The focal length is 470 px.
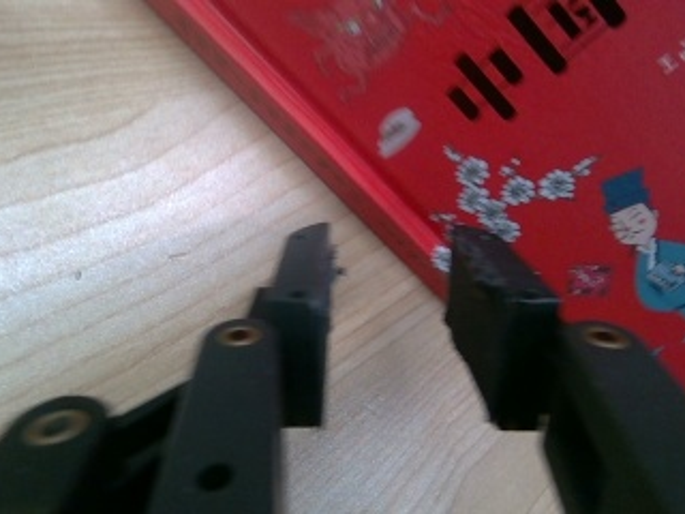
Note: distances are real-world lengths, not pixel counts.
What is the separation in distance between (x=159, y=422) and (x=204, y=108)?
8.1cm

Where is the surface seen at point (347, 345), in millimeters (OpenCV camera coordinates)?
(1, 23, 119)

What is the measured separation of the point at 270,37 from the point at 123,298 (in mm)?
73

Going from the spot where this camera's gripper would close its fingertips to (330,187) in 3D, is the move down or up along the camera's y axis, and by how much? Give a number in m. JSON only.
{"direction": "up", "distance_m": 0.021}

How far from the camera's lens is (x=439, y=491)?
0.394ft

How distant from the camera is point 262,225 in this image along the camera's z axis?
0.382 feet

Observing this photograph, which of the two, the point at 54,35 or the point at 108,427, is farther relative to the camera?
the point at 54,35

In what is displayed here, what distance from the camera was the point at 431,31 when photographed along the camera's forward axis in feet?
0.35

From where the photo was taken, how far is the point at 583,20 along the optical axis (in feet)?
0.32

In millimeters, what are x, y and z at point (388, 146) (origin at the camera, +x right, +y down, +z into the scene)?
(12, -29, 123)

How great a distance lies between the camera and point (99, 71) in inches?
4.22

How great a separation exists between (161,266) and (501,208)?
81mm

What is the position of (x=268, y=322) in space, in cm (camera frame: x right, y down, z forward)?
(-1.1, 1.0, 6.9)

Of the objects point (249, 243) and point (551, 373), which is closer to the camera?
point (551, 373)

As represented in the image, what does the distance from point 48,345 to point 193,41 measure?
0.08m

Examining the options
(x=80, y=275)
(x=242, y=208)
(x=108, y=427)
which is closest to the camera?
(x=108, y=427)

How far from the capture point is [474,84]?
11.0 cm

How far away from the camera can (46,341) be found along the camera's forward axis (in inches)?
3.53

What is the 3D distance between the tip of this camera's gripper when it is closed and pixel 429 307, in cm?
2.9

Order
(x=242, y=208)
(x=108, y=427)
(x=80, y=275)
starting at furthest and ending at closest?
(x=242, y=208) → (x=80, y=275) → (x=108, y=427)

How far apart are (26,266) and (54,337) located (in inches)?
0.59

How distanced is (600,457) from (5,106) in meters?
0.12

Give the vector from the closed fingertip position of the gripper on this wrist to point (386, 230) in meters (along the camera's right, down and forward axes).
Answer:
(0.002, -0.009, 0.016)

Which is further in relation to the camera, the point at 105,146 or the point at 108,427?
the point at 105,146

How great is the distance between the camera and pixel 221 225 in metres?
0.11

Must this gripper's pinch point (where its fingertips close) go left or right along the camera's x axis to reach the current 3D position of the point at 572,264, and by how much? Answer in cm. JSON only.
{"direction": "right", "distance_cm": 4.6}

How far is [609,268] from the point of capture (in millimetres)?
112
